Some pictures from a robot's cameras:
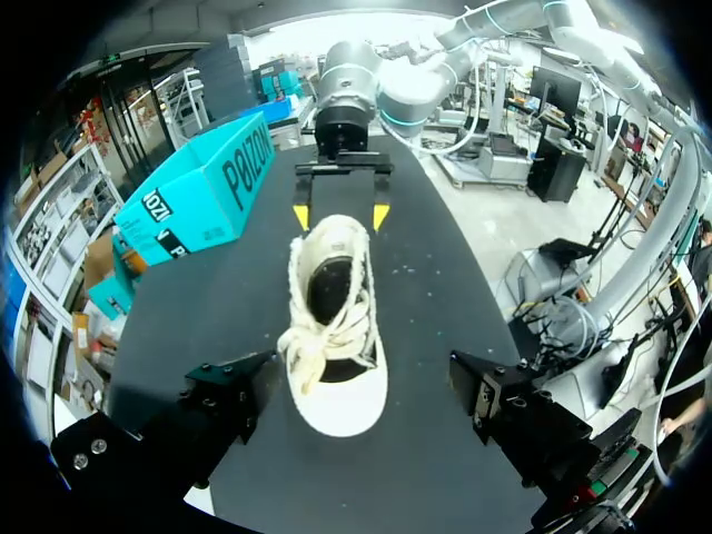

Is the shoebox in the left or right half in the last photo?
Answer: Left
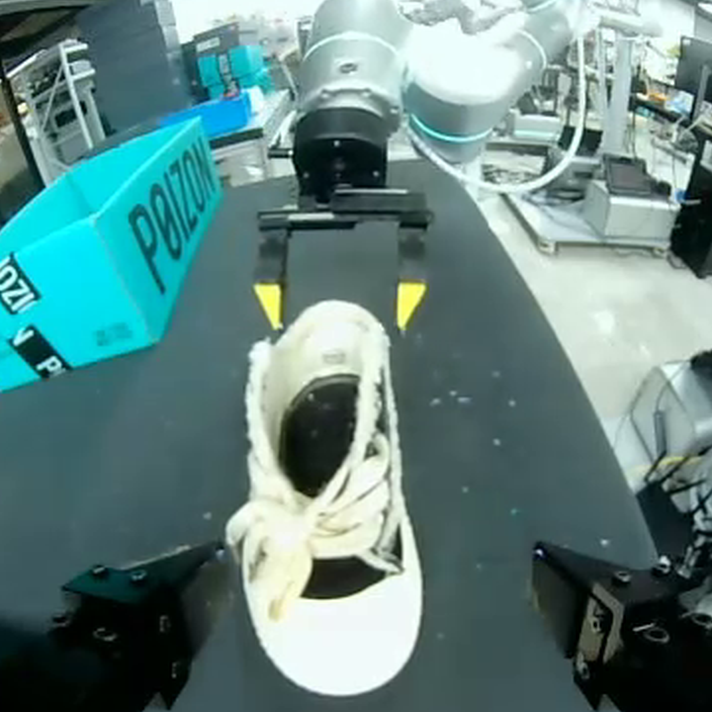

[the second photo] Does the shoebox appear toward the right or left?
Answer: Left
